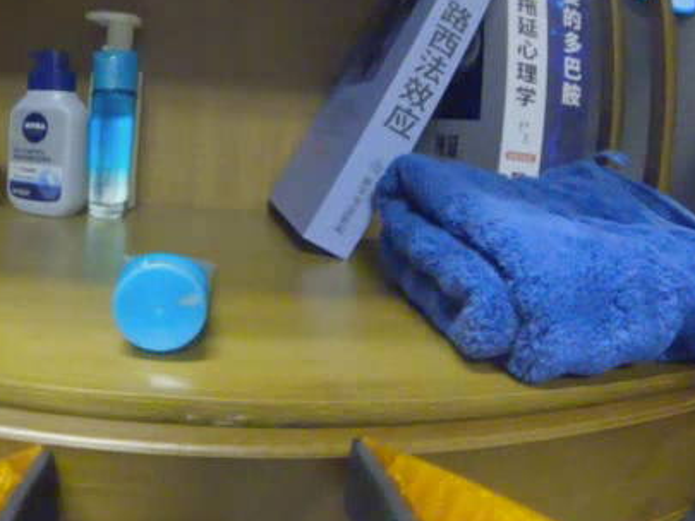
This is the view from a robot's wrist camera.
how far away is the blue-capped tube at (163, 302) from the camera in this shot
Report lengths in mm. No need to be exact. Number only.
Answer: 174
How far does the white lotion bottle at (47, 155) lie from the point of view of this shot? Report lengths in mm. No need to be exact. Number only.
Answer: 359
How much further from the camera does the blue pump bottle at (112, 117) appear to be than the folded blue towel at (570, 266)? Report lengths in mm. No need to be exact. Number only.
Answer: 187
